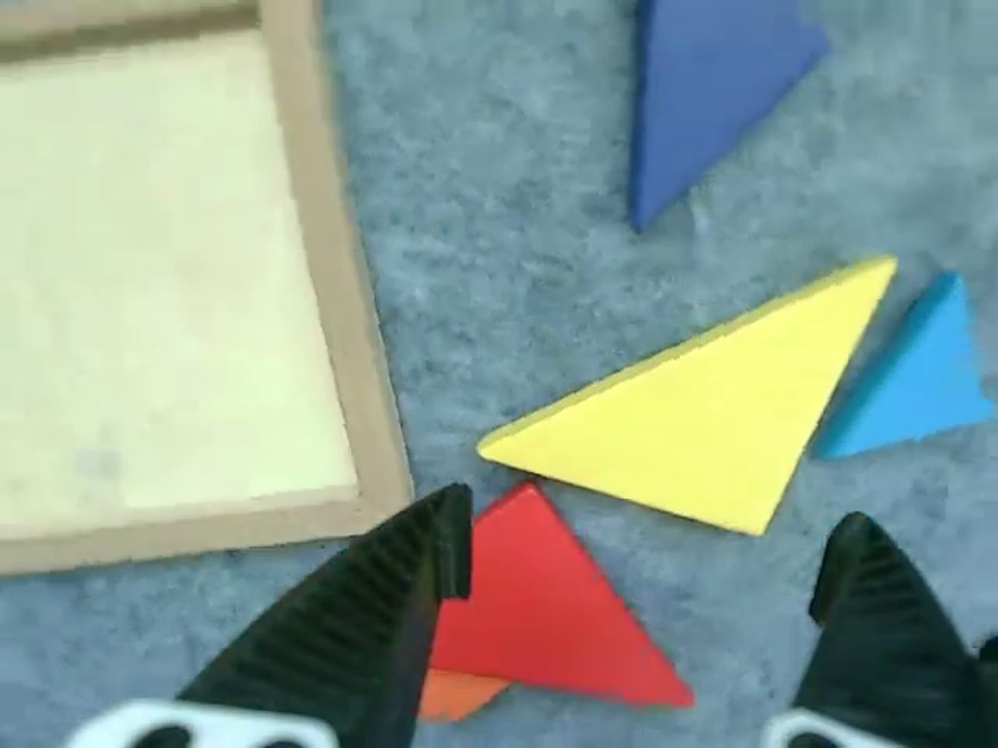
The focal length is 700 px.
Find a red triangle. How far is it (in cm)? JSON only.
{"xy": [546, 622], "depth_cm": 16.8}
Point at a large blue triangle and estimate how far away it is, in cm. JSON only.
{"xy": [719, 63], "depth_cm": 13.1}
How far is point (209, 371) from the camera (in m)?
0.16
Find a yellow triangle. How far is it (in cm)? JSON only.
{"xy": [697, 432], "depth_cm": 15.1}
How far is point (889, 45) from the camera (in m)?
0.14
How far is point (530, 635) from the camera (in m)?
0.17
